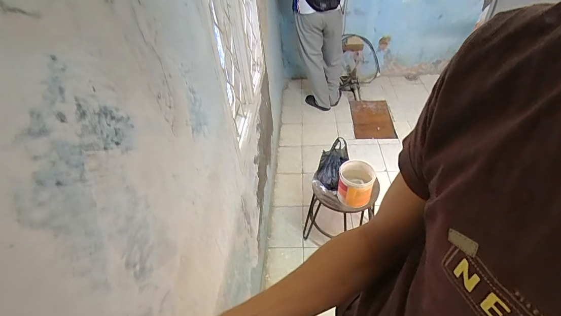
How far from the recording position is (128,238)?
0.44m

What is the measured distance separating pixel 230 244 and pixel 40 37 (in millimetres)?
782

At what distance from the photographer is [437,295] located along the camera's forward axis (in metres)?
0.27

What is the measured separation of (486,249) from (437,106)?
0.12 meters

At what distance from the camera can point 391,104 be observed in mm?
2709

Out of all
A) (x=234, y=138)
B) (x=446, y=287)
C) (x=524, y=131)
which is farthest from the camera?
(x=234, y=138)

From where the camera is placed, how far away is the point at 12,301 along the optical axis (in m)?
0.27

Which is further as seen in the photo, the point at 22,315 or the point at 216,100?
the point at 216,100

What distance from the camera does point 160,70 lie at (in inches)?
21.31

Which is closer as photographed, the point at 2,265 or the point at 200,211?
the point at 2,265

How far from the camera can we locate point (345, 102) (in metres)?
2.85

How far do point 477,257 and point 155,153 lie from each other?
480 mm

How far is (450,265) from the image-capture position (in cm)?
23.8

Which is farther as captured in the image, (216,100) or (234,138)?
(234,138)

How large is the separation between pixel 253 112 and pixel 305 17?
1020 millimetres

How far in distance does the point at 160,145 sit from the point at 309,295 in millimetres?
361

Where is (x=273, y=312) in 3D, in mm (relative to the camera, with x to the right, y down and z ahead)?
(-10, 220, 421)

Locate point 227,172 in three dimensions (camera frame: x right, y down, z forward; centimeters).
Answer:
(-17.7, 4.8, 98.6)

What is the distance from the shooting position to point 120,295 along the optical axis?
0.42m

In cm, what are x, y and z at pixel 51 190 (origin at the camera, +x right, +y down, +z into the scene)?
(-24.3, 3.4, 31.3)

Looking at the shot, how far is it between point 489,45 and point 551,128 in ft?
0.30

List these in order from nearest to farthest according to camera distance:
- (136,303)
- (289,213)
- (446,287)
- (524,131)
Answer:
(524,131) → (446,287) → (136,303) → (289,213)

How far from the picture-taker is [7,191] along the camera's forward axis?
0.27 metres
